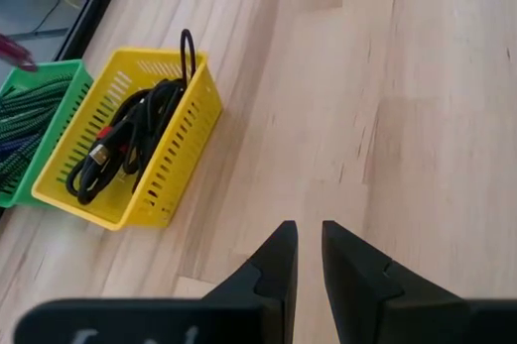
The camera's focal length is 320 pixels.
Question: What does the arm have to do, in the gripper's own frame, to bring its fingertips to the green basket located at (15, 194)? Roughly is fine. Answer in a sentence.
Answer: The fingertips will meet the green basket located at (15, 194) after a gripper-frame move of 25 cm to the left, 5 cm down and 17 cm forward.

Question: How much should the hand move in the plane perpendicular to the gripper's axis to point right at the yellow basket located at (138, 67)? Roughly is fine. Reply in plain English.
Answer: 15 cm to the left and 5 cm up to line up with the yellow basket located at (138, 67).

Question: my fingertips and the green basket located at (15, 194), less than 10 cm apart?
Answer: Nope

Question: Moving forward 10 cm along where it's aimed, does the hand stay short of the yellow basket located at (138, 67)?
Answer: Yep

